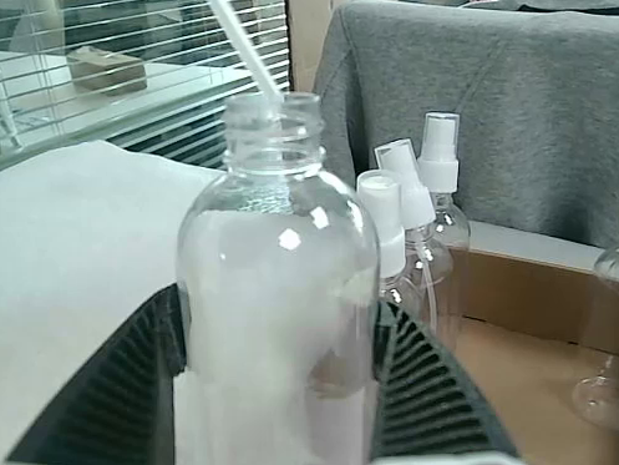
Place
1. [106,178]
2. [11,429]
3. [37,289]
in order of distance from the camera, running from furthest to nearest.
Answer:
[106,178] → [37,289] → [11,429]

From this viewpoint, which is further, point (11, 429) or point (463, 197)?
point (463, 197)

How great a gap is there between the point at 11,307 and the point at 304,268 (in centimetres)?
35.7

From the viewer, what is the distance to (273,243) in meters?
0.11

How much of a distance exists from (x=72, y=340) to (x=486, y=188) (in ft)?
1.12

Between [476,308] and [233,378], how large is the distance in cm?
27.3

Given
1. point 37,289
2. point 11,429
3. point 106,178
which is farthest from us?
point 106,178

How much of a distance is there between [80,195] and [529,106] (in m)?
0.43

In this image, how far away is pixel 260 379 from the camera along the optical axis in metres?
0.13

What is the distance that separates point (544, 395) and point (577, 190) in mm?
188

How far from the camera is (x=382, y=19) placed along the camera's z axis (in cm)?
48.6

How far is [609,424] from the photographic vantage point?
0.31 m

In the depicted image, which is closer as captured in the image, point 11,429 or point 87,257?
point 11,429

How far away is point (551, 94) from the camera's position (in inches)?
16.98

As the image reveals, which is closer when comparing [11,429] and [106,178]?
[11,429]

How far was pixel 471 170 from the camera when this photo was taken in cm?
48.4

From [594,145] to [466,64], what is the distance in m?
0.12

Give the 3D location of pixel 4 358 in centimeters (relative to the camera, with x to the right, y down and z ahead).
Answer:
(-19.0, 7.8, 34.8)

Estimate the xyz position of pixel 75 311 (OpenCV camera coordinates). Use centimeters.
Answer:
(-16.6, 5.6, 39.7)

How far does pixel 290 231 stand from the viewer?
0.12 m

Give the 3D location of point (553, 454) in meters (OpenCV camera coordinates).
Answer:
(0.127, 0.115, 0.296)

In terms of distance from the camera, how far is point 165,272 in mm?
446

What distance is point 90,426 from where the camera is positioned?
3.41 inches
